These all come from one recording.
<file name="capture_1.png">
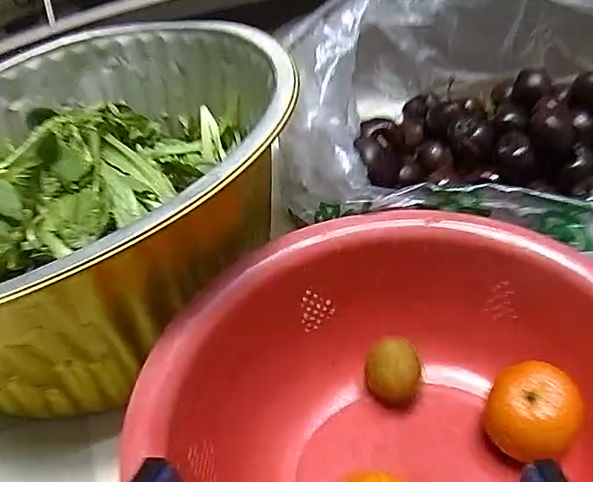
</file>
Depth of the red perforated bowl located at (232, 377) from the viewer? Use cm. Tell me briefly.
Roughly 20 centimetres.

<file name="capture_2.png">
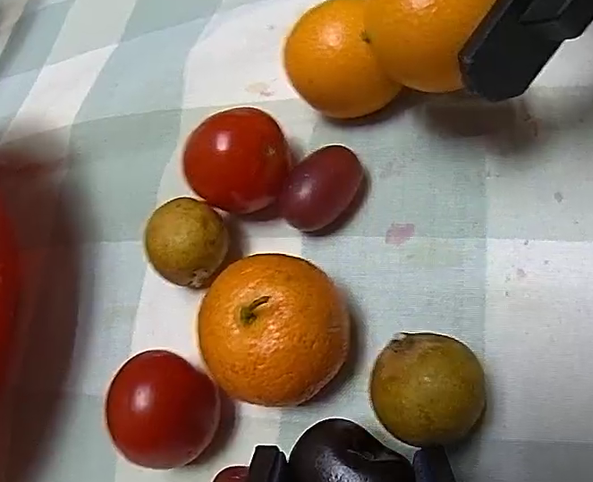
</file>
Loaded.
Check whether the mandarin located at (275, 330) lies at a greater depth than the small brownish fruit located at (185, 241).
No.

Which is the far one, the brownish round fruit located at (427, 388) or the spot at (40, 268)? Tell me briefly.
Farther: the spot at (40, 268)

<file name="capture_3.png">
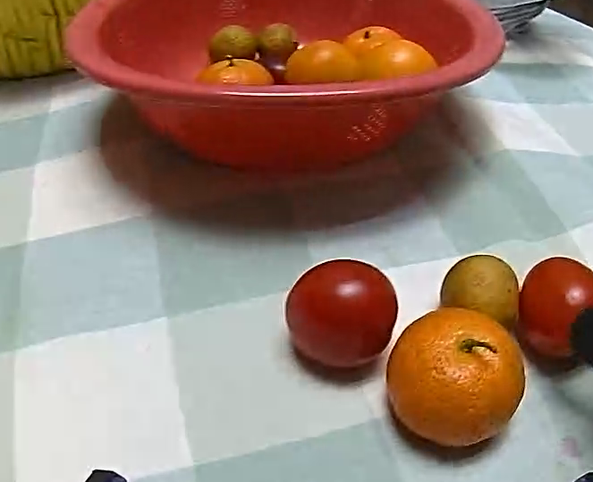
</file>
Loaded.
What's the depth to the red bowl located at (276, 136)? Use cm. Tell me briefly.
20 centimetres or so.

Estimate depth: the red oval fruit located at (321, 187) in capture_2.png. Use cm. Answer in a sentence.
That's 15 centimetres.

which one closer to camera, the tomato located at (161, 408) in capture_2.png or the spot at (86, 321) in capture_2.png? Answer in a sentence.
That would be the tomato located at (161, 408) in capture_2.png.

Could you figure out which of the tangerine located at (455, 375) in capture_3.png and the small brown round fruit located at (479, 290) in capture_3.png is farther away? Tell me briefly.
Looks like the small brown round fruit.

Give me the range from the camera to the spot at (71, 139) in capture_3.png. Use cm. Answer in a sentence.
I'd say 26 centimetres.

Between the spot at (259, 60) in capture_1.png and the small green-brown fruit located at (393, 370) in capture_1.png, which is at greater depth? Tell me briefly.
the spot at (259, 60) in capture_1.png

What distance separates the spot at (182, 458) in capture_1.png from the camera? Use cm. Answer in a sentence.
It's 16 centimetres away.

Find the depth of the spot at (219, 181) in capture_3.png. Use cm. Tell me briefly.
Approximately 23 centimetres.

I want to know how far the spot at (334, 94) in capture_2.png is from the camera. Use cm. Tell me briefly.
Roughly 16 centimetres.

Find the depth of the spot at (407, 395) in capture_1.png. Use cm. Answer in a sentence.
I'd say 21 centimetres.

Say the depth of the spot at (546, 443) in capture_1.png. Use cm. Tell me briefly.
18 centimetres from the camera.

